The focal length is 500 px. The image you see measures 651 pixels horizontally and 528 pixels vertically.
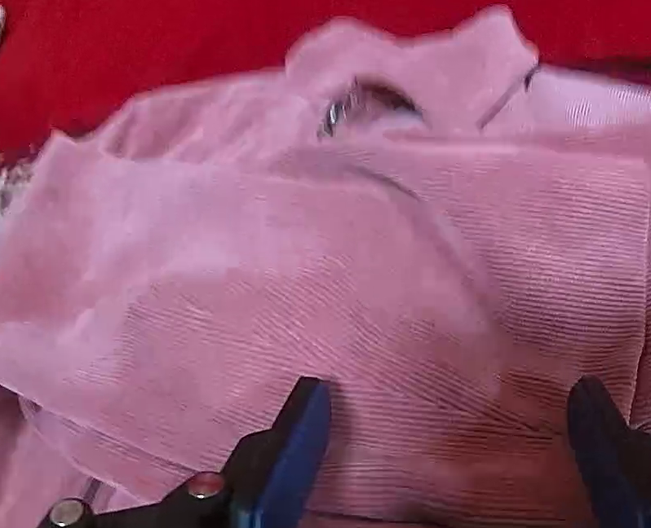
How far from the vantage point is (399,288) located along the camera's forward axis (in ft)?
0.453

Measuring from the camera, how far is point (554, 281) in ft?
0.396

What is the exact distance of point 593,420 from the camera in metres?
0.088

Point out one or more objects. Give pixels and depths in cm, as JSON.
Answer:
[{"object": "garment", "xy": [353, 252], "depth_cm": 15.1}]

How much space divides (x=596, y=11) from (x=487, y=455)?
31.3 cm

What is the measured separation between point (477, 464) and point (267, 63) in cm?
38.8

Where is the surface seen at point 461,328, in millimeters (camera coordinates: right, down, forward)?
(35, 17, 126)

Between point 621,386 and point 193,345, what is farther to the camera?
point 193,345

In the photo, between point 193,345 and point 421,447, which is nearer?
point 421,447

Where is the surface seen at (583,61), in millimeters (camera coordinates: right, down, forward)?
(170, -141, 289)

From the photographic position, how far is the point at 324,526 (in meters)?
0.117

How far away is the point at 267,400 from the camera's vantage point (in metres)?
0.137

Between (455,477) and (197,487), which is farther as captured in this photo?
(455,477)

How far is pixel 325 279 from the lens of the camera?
14.9 centimetres

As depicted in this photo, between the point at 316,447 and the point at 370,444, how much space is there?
0.019 metres

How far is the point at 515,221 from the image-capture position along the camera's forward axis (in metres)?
0.132

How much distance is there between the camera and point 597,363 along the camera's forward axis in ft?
0.364
